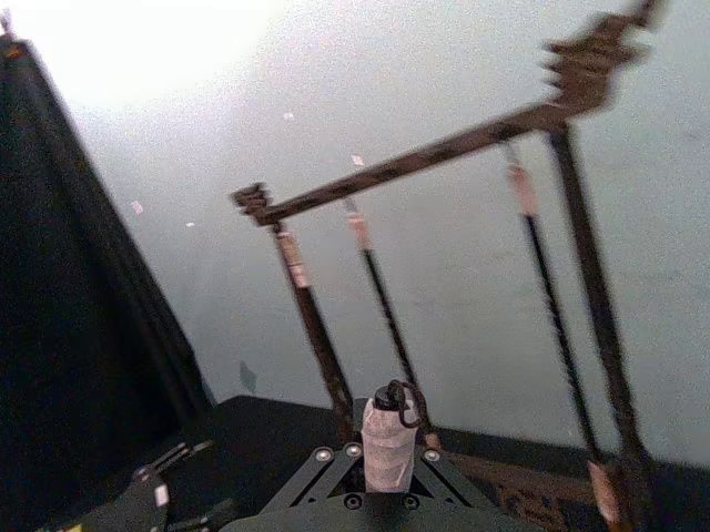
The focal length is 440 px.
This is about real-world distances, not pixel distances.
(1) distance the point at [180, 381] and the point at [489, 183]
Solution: 0.867 m.
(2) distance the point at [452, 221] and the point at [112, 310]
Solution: 0.832 m.
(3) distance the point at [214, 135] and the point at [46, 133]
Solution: 0.529 m.
